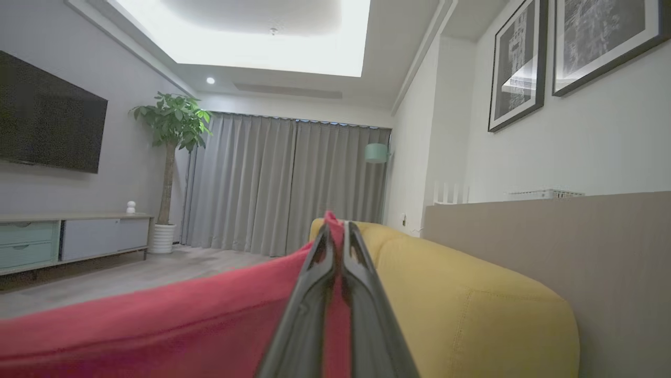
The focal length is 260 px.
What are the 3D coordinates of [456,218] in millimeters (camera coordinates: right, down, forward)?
(614, 44, 1309)

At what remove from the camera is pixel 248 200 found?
3.771 m

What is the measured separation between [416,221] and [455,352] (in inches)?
57.32

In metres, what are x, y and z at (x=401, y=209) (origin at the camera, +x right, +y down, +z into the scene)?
(0.641, -0.002, 2.515)

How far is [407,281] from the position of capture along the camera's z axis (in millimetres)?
915

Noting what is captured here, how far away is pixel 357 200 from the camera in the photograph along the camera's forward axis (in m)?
3.734

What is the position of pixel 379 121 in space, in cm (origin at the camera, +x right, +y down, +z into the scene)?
(62.1, -126.4, 369.5)

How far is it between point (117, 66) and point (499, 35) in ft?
10.993

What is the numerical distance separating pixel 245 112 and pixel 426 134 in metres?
2.829

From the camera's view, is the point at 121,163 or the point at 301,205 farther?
the point at 301,205

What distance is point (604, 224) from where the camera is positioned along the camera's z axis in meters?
0.541

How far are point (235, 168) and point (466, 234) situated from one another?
340.1cm

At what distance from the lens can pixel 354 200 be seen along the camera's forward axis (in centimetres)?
373.5

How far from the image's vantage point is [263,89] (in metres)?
3.580

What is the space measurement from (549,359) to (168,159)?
3712 mm

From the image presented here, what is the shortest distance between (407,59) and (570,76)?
192.6 cm

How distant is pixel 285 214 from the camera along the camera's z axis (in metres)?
3.737

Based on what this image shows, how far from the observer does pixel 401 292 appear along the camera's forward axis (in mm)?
947

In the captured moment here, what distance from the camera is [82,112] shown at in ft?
7.002

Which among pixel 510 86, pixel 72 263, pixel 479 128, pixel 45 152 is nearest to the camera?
pixel 510 86

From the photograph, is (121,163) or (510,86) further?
(121,163)

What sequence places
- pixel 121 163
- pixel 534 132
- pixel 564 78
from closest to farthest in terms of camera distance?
pixel 564 78, pixel 534 132, pixel 121 163
